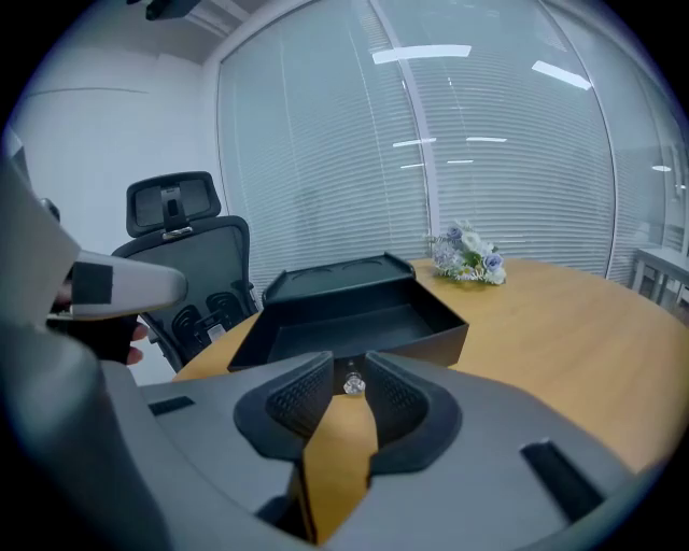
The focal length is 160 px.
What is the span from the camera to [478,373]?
12.6cm

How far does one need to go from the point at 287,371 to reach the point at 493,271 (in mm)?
382

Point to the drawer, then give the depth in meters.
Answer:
(354, 322), 0.250 meters

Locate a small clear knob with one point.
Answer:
(352, 382)

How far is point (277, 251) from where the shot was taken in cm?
82.4

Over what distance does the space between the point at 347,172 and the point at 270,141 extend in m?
0.44

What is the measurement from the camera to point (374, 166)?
0.55 metres

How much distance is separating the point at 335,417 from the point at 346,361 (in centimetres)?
5.8

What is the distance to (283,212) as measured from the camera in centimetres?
73.1

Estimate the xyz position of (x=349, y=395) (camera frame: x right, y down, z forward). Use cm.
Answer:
(0.3, 12.3, 14.4)

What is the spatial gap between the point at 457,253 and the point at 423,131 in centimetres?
47.8

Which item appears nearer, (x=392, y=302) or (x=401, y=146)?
(x=392, y=302)

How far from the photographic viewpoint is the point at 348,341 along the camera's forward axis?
216mm

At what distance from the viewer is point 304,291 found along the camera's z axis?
244 millimetres

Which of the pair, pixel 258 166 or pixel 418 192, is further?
pixel 258 166

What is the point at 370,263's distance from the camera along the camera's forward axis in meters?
0.32

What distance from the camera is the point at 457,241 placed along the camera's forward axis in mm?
326

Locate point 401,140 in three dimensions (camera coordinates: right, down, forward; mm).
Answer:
(199, -491, 480)

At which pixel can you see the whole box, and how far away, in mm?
[334,283], 254 mm

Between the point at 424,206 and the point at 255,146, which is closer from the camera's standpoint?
the point at 424,206
